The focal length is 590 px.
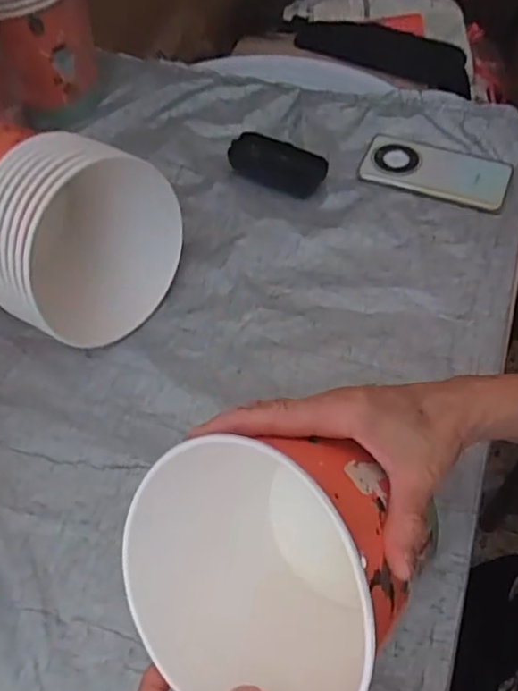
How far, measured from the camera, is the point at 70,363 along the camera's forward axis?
55.5 cm

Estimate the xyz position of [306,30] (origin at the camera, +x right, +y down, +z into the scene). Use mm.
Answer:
(86, -525, 1061)

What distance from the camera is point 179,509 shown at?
403 millimetres

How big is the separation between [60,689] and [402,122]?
2.203 feet

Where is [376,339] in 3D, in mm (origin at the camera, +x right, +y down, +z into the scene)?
(112, -4, 554)

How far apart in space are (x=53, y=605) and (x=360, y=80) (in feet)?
2.39

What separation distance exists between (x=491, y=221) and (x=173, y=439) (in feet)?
1.34

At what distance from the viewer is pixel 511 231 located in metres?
0.63

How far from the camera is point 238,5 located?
47.59 inches

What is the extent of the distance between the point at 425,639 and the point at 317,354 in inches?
10.21

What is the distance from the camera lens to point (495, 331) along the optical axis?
54.8 centimetres

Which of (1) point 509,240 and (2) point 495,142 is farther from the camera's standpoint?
(2) point 495,142

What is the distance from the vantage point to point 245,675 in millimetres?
353

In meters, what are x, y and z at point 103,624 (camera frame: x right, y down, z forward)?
(-0.112, 0.203, 0.424)

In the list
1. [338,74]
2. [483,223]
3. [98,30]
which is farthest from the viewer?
[98,30]

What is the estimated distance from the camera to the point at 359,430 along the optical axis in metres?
0.32

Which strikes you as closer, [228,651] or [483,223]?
[228,651]

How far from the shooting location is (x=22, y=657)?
1.353ft

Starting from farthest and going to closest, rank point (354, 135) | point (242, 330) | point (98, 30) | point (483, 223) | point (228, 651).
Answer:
point (98, 30), point (354, 135), point (483, 223), point (242, 330), point (228, 651)

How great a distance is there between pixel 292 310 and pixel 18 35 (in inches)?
15.46

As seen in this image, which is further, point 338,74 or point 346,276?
point 338,74

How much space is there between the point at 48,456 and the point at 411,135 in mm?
531

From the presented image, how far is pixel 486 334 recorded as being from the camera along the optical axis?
54.3 centimetres
